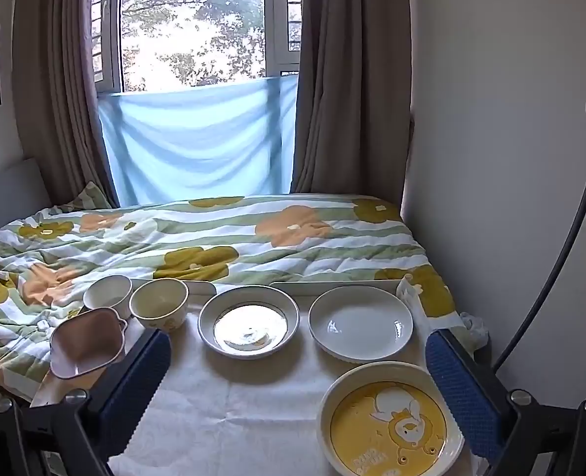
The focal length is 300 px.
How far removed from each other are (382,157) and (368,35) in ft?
2.025

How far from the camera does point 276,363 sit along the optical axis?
444 mm

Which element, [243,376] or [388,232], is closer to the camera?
[243,376]

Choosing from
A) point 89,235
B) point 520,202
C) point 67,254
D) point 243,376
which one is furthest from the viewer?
point 89,235

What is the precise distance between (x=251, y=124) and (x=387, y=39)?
0.841 meters

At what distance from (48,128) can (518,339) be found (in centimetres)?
222.3

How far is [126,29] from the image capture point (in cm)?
124.5

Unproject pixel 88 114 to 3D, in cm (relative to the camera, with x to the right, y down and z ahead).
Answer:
(-115.7, -71.0, 132.9)

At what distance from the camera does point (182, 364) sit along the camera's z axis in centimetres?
43.5

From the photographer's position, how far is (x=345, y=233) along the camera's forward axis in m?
1.160

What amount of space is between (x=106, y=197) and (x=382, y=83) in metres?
1.682

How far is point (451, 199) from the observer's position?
1.028 m

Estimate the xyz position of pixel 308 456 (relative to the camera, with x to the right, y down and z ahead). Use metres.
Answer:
(0.018, 0.271, 0.305)

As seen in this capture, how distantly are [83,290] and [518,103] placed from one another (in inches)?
57.45

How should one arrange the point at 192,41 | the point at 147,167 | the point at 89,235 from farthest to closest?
the point at 147,167 > the point at 192,41 > the point at 89,235

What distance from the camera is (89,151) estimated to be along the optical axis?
1.432 m

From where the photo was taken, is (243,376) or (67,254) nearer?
(243,376)

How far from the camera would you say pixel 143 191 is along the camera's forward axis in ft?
5.484

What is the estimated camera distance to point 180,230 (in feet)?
3.962

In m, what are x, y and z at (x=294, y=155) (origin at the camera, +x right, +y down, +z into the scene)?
(0.009, -0.413, 1.475)

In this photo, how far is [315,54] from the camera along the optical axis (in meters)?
1.235

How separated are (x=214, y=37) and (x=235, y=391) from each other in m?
1.662

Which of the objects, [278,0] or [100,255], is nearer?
[100,255]
